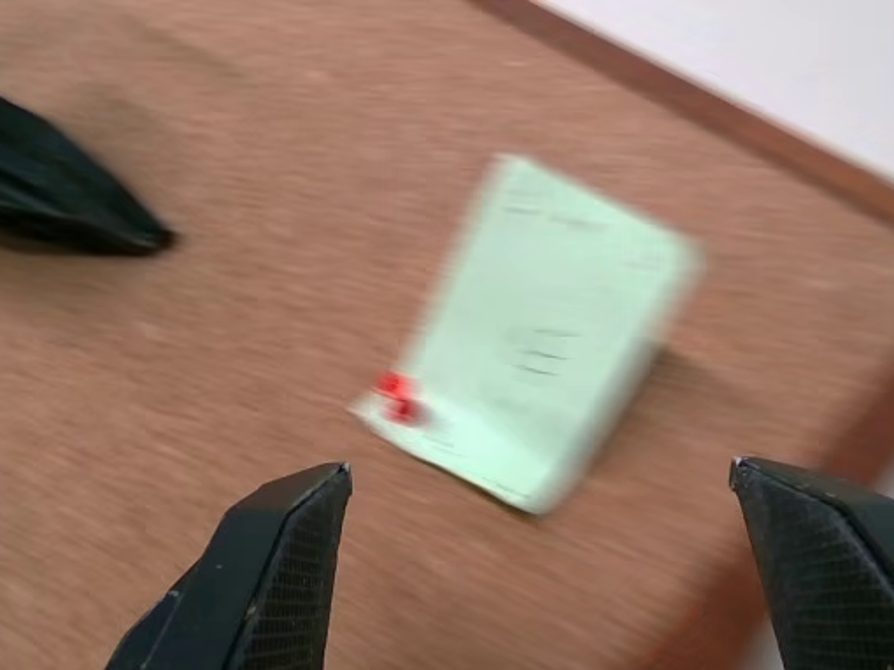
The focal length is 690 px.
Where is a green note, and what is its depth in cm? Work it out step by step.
Position in the image: (530, 351)
Edges: (453, 471), (609, 201)
Apparent size = sqrt((609 - 453)**2 + (471 - 201)**2) = 312 px
Physical size ~ 7.1 cm
Distance = focal length * physical size / apparent size = 690 * 7.1 / 312 = 15.7 cm
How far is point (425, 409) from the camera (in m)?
0.171
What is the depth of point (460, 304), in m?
0.168
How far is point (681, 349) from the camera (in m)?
0.184
